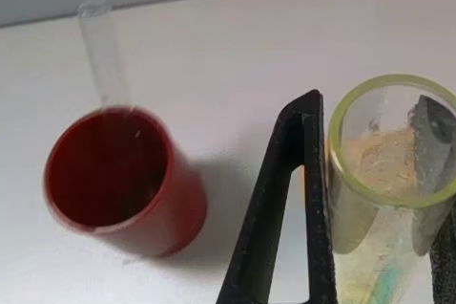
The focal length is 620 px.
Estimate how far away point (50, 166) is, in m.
0.37
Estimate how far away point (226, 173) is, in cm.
45.9
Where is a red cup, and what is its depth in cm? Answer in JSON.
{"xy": [121, 179], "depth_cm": 44.1}
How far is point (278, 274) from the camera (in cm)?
41.6
